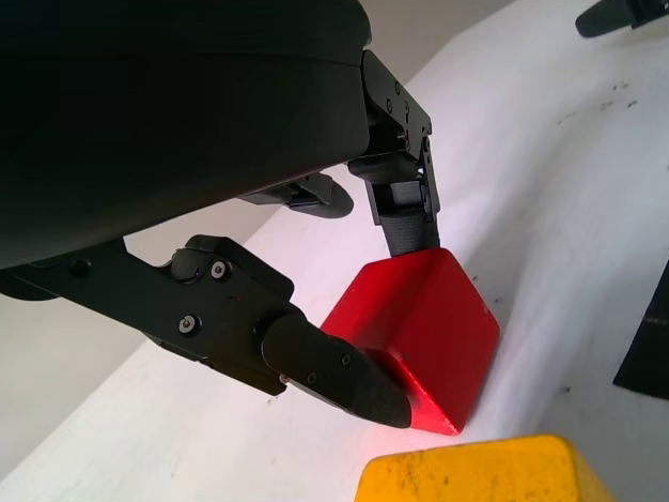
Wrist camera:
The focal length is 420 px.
1. depth from camera for the surface at 534,399
(Unit: inches) Reply in plain English.
It's roughly 5.3 inches from the lens.
2. i need the depth for the surface at 621,262
(Unit: inches) Reply in plain English.
I'd estimate 6.1 inches.
3. What distance separates the surface at 170,412 from the camera (inches)? Reply in plain English.
I'd estimate 13.2 inches.
4. If you stretched a string from the surface at 547,265 straight to the surface at 580,367, how long would it be (inches)? Reply in plain English.
It comes to 2.1 inches.
5. Now find how far the surface at 534,399 is from the surface at 21,69. (Unit: inches) Reply in plain English.
Just about 5.9 inches.
6. As seen in the photo, which lies farther from the camera: the surface at 547,265 or the surface at 21,69? Reply in plain English.
I'd go with the surface at 547,265.
